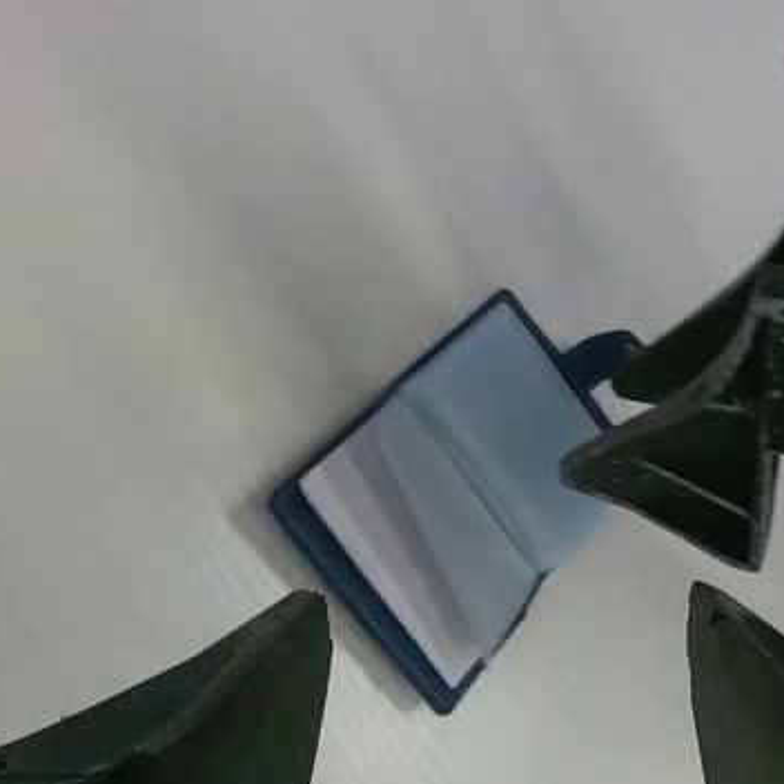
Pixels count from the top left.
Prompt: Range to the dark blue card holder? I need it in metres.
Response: 0.342 meters

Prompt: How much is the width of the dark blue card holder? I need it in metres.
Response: 0.102 meters

